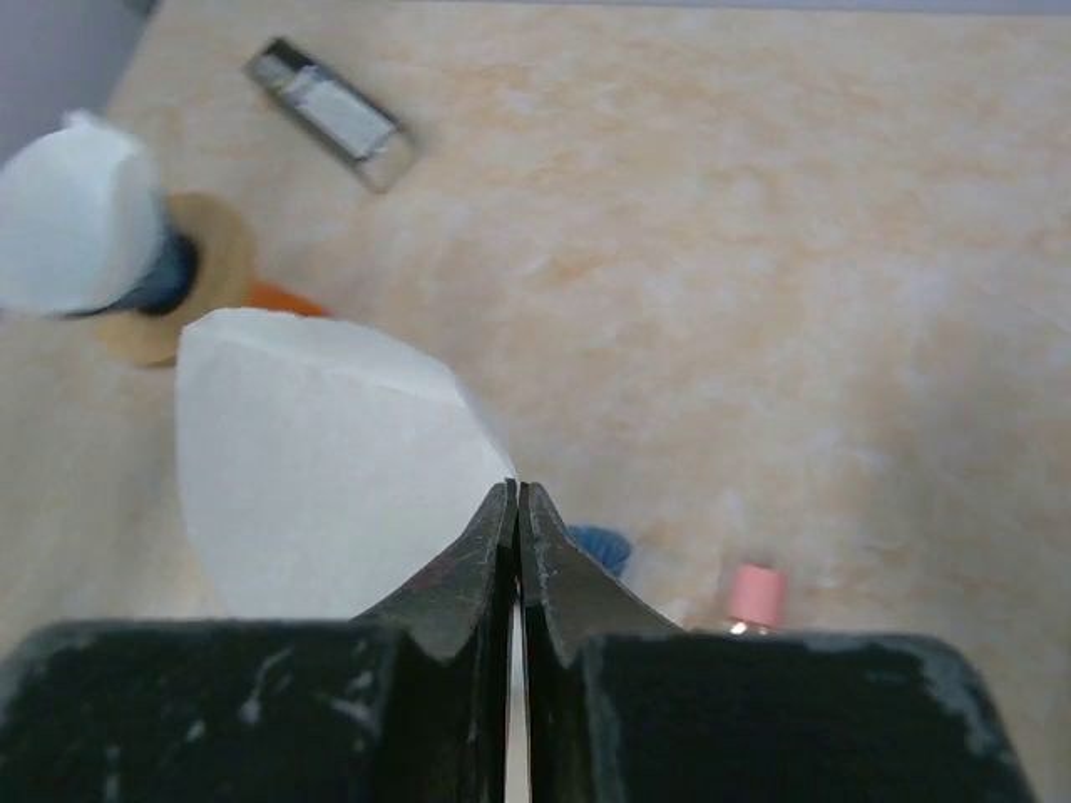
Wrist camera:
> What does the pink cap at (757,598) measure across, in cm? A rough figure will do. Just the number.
3
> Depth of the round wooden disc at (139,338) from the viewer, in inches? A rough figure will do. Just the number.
16
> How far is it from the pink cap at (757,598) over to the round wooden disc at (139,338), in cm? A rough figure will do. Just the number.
39
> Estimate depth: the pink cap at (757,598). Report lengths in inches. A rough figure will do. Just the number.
14
